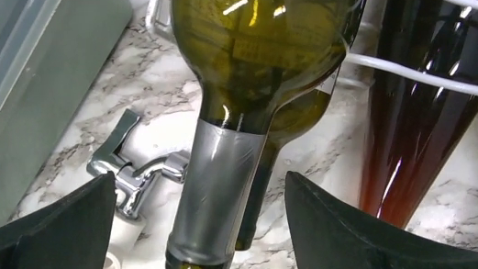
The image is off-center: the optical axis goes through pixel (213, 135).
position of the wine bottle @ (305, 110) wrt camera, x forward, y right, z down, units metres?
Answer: [0.220, 0.056, -0.015]
